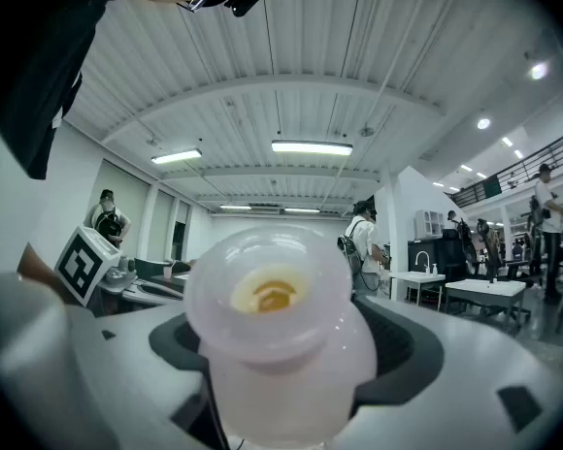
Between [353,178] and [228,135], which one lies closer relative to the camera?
[228,135]

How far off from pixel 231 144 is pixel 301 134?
1239 millimetres

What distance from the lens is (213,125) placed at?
6.370 feet

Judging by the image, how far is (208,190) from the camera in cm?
450.2

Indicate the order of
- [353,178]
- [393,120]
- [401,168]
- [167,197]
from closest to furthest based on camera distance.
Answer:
[393,120], [401,168], [353,178], [167,197]

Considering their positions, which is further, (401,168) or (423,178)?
(423,178)

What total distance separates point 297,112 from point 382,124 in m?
1.232

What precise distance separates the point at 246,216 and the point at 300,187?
2454 mm

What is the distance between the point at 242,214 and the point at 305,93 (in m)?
4.559

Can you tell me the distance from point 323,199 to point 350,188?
98.9cm

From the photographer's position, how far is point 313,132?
2016 mm

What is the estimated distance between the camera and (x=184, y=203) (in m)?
4.993

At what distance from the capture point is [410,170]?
3120mm

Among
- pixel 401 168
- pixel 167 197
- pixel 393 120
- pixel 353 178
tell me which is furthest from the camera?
pixel 167 197

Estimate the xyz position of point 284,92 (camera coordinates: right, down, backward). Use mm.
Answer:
(14, -1569, -1397)

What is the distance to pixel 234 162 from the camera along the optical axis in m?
2.971

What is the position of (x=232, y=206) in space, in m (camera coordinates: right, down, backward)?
(-1.763, -0.680, -5.157)

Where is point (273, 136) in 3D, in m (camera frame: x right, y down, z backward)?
(-0.149, -1.437, -2.176)

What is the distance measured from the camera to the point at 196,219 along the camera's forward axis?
5213mm

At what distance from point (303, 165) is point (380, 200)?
2.058 m

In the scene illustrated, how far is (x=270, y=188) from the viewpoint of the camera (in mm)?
4200

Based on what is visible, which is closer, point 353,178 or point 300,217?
point 353,178

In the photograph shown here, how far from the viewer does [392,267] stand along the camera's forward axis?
2099 mm
